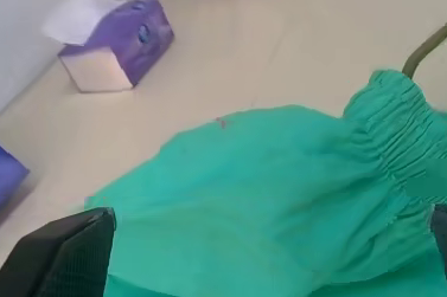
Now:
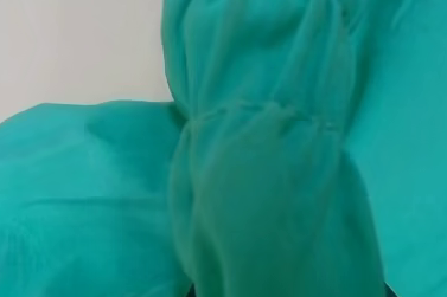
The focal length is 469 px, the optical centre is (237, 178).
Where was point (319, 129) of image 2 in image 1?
moved
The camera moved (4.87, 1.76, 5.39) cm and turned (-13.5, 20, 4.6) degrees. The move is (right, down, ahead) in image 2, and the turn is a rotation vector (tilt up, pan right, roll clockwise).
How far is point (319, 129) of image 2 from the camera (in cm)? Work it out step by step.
In image 1: it moved, so can't triangulate
Depth by eye ≈ 7.0 cm
